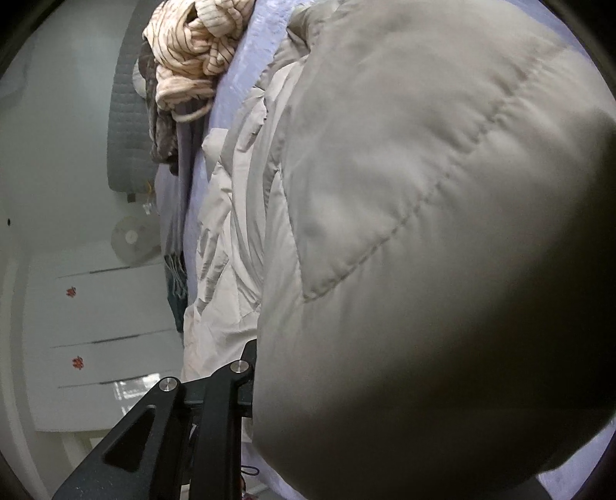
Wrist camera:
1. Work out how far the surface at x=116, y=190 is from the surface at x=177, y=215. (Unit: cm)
roughly 126.9 cm
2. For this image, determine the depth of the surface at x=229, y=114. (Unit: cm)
roughly 35.3 cm
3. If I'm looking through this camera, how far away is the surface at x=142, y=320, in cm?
roughly 166.7 cm
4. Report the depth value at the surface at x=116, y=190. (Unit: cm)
roughly 139.4 cm
